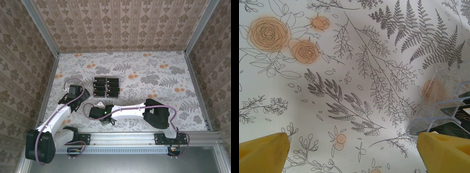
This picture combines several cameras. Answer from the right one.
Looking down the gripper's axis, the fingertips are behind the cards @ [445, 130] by 4cm.
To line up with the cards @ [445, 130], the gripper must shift right.
